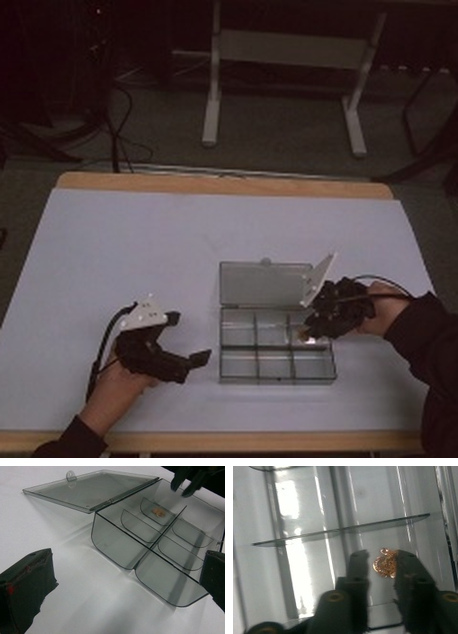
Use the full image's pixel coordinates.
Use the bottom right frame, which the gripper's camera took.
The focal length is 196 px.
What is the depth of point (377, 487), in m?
0.15
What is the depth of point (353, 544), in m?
0.15
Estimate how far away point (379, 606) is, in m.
0.15
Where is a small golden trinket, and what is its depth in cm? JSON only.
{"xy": [385, 563], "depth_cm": 15.1}
